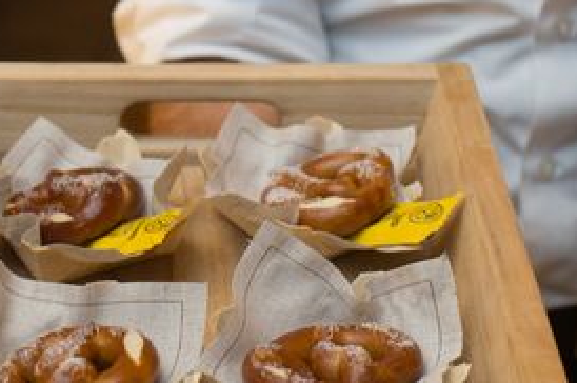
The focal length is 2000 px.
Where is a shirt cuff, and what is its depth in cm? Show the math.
Pixel: (222, 26)
Edges: (114, 24), (323, 28)
Size in pixels = sqrt((323 - 114)^2 + (28 - 24)^2) = 209 px
Physical size: about 13.4 cm
Depth = focal length * physical size / size in pixels = 2000 * 13.4 / 209 = 128.2 cm
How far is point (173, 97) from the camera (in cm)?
125.8
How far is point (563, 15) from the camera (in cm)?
120.6
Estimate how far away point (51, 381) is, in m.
1.053
